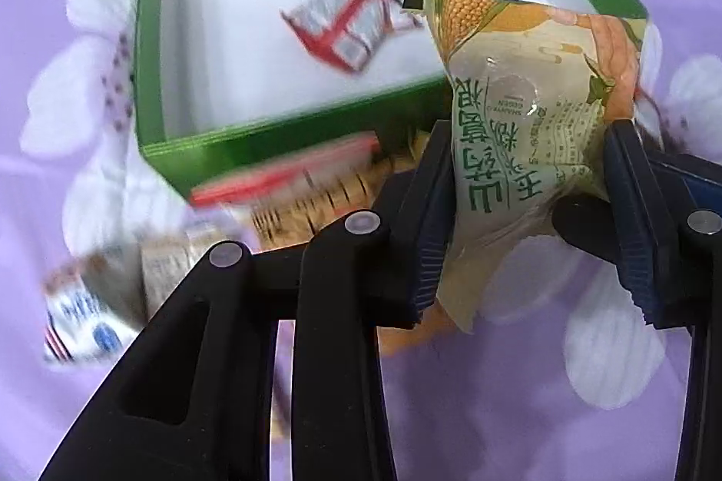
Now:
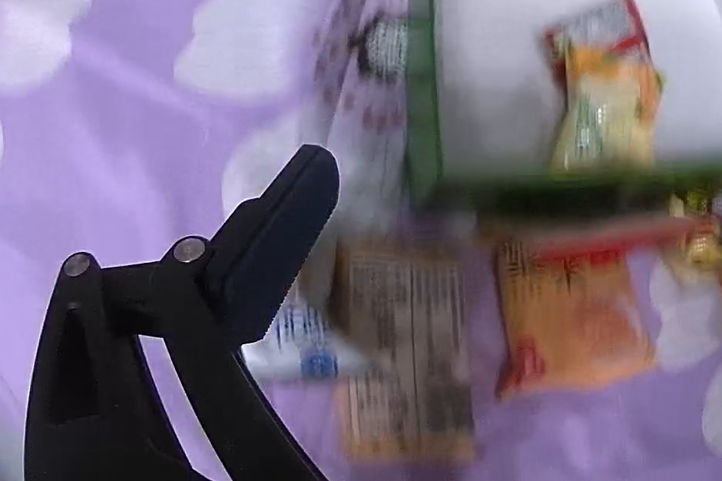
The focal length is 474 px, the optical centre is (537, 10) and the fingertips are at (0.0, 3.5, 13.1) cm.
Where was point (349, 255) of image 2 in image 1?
[142, 254]
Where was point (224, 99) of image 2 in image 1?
[54, 153]
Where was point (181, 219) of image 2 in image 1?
[41, 259]
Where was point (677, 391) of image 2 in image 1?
[513, 343]
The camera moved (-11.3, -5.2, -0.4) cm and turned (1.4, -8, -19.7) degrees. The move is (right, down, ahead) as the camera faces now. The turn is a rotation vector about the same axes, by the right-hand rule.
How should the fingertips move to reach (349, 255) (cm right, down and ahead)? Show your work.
Same point in image 1: (142, 254)
Lens distortion: too large to triangulate
Depth by eye ≈ 17.0 cm
Right of the camera ≈ -7.9 cm
Down from the camera ≈ 10.3 cm
Offset = (right, down, depth) - fingertips = (-7.9, 10.3, 17.0) - (0.0, 3.5, 13.1) = (-7.9, 6.8, 3.9) cm
Would closing now pinch that exact spot? no
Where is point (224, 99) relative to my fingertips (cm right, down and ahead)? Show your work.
Same point in image 1: (54, 153)
Lens distortion: too large to triangulate
Depth by eye ≈ 19.5 cm
Right of the camera ≈ -15.5 cm
Down from the camera ≈ 4.4 cm
Offset = (right, down, depth) - fingertips = (-15.5, 4.4, 19.5) - (0.0, 3.5, 13.1) = (-15.5, 0.9, 6.4) cm
Would closing now pinch that exact spot? no
